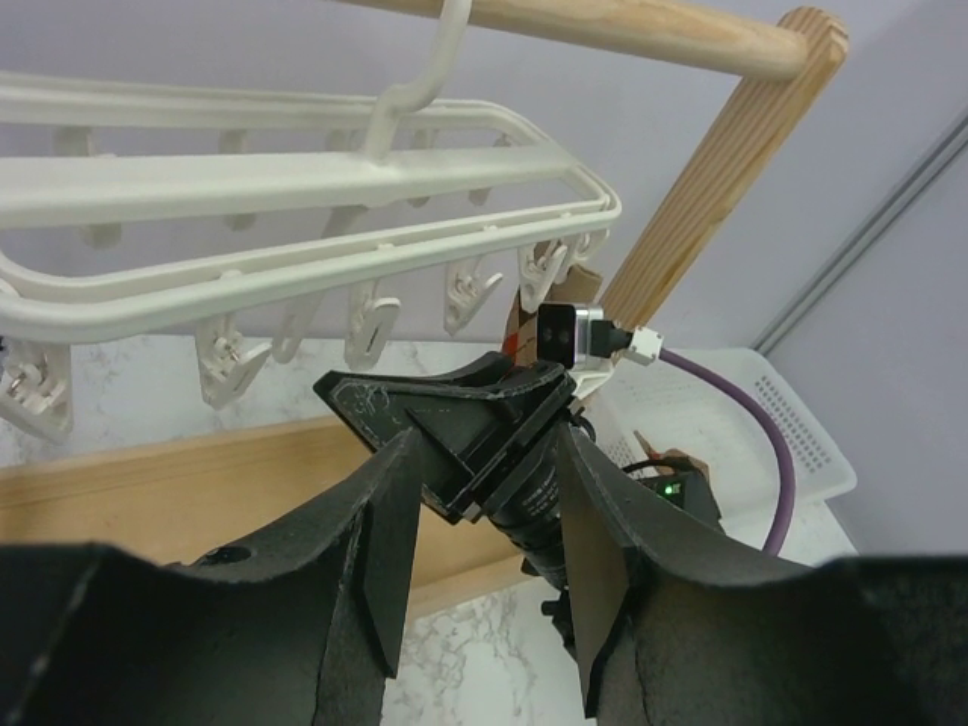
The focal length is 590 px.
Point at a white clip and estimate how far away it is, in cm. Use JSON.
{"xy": [469, 291], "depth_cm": 32.5}
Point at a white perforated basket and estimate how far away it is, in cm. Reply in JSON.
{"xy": [657, 401], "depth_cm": 96.2}
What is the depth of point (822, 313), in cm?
102.1
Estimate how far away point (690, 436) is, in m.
0.930
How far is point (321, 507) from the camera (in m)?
0.094
